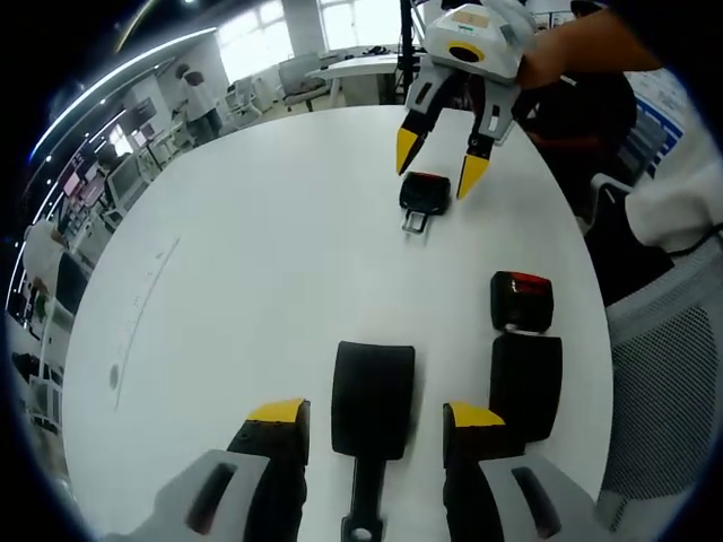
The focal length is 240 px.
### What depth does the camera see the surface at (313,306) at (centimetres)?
about 18.9 cm

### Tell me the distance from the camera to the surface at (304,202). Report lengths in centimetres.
about 25.7 cm

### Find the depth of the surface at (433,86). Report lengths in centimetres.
about 16.2 cm

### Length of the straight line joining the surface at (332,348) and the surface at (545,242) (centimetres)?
about 23.6 cm

